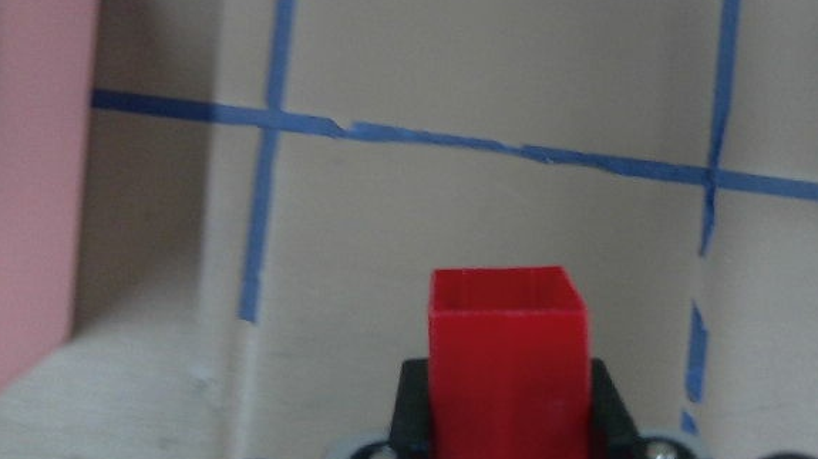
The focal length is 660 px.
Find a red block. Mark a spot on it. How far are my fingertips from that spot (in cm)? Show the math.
Where the fingertips would meet: at (502, 399), depth ~ 16.0 cm
Red block: at (510, 357), depth ~ 13.0 cm
Ahead = object depth - fingertip depth = 13.0 - 16.0 = -3.0 cm
Right of the fingertips ~ -0.1 cm
Down from the fingertips ~ -1.9 cm
Total distance = sqrt(ahead**2 + right**2 + down**2) = sqrt((-3.0)**2 + (-0.1)**2 + (-1.9)**2) = 3.6 cm
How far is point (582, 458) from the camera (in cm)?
13.2
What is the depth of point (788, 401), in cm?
35.4
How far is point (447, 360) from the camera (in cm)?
13.1
